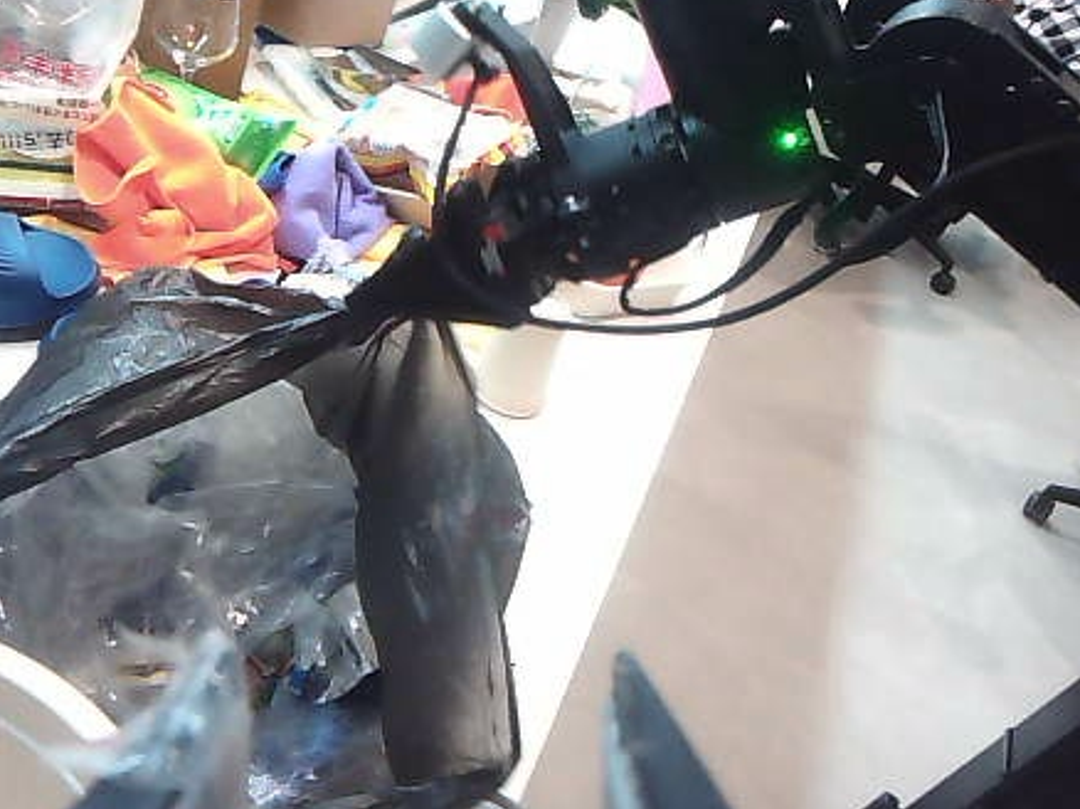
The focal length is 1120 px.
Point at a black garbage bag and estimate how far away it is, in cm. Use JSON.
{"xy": [260, 501], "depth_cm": 57.3}
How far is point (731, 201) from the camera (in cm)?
43.1
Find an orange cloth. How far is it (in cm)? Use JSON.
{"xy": [151, 173], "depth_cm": 94.4}
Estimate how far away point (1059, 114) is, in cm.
38.0
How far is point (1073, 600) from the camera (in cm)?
225.7
